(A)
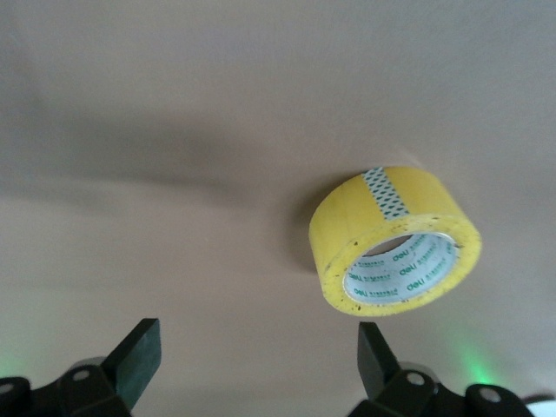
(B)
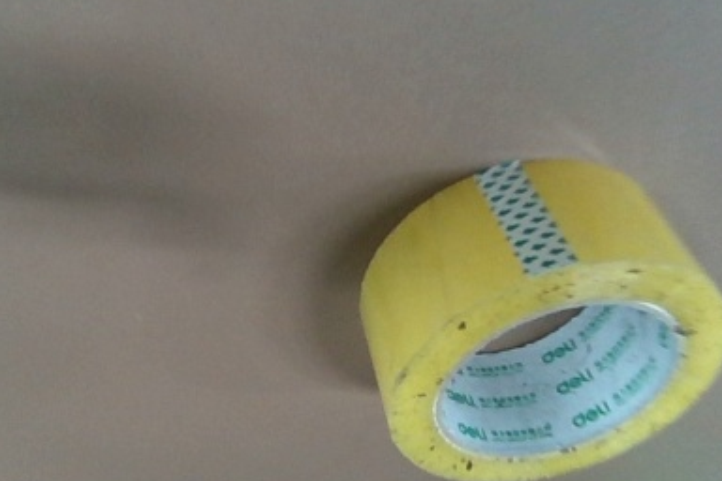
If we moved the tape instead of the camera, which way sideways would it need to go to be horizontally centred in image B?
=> left
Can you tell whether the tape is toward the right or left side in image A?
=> right
